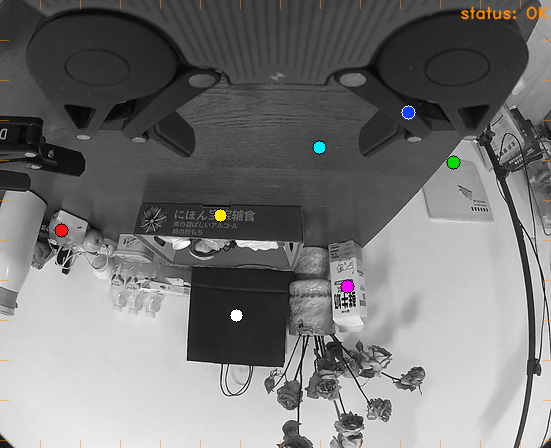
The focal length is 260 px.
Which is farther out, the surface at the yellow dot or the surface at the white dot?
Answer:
The surface at the white dot
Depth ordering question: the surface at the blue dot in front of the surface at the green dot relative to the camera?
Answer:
Yes
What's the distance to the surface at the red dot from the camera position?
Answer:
50.1 centimetres
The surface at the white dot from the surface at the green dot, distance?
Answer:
113.7 centimetres
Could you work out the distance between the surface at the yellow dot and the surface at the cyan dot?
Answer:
22.9 centimetres
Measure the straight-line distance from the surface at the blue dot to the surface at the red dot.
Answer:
75.0 centimetres
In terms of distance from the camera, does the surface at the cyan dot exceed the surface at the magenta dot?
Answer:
No
